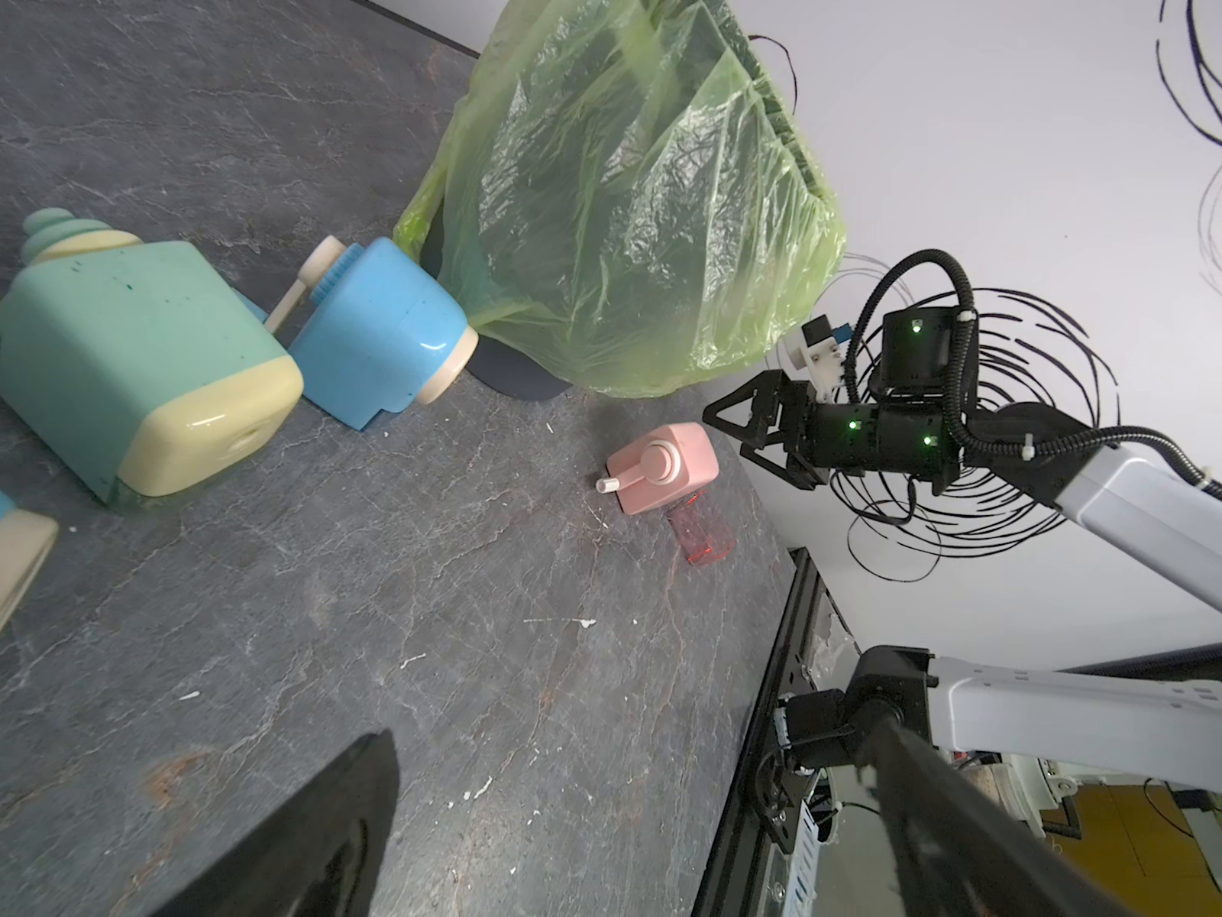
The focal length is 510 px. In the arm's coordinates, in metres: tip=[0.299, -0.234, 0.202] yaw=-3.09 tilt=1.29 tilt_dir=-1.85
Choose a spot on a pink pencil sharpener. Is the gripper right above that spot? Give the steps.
Pink pencil sharpener: at (664, 466)
Spot straight below the gripper: (252, 827)
Error right in the picture ≈ 0.186 m
Error up in the picture ≈ 0.239 m
Picture right, in the arm's axes = (cos(yaw), sin(yaw)) = (cos(-3.09), sin(-3.09)) = (-0.999, -0.052)
Picture up, in the arm's axes = (-sin(yaw), cos(yaw)) = (0.052, -0.999)
Move = error right × picture right + error up × picture up = 0.186 × (-0.999, -0.052) + 0.239 × (0.052, -0.999) = (-0.173, -0.248) m
Target = tip + move = (0.299, -0.234) + (-0.173, -0.248) = (0.126, -0.482) m
Distance to move = √((-0.173)² + (-0.248)²) = 0.302 m
Lined up (within 0.02 m)? 0.302 ≥ 0.02, so no
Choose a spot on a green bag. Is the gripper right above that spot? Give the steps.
Green bag: at (644, 234)
Spot straight below the gripper: (252, 827)
Error right in the picture ≈ 0.018 m
Error up in the picture ≈ 0.203 m
Picture right, in the arm's axes = (cos(yaw), sin(yaw)) = (cos(-3.09), sin(-3.09)) = (-0.999, -0.052)
Picture up, in the arm's axes = (-sin(yaw), cos(yaw)) = (0.052, -0.999)
Move = error right × picture right + error up × picture up = 0.018 × (-0.999, -0.052) + 0.203 × (0.052, -0.999) = (-0.007, -0.204) m
Target = tip + move = (0.299, -0.234) + (-0.007, -0.204) = (0.292, -0.438) m
Distance to move = √((-0.007)² + (-0.204)²) = 0.204 m
Lined up (within 0.02 m)? 0.204 ≥ 0.02, so no
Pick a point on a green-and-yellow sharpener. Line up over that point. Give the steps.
Green-and-yellow sharpener: at (150, 377)
Spot straight below the gripper: (252, 827)
Error right in the picture ≈ -0.097 m
Error up in the picture ≈ 0.100 m
Picture right, in the arm's axes = (cos(yaw), sin(yaw)) = (cos(-3.09), sin(-3.09)) = (-0.999, -0.052)
Picture up, in the arm's axes = (-sin(yaw), cos(yaw)) = (0.052, -0.999)
Move = error right × picture right + error up × picture up = -0.097 × (-0.999, -0.052) + 0.100 × (0.052, -0.999) = (0.102, -0.095) m
Target = tip + move = (0.299, -0.234) + (0.102, -0.095) = (0.401, -0.329) m
Distance to move = √(0.102² + (-0.095)²) = 0.139 m
Lined up before the move (within 0.02 m)? 0.139 ≥ 0.02, so no
